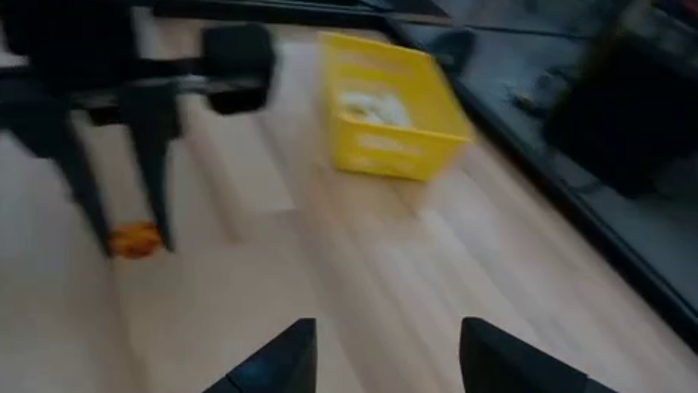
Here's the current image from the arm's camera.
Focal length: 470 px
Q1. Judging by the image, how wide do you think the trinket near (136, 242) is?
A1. Probably around 2.3 cm.

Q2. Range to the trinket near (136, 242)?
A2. The trinket near (136, 242) sits about 22.9 cm away.

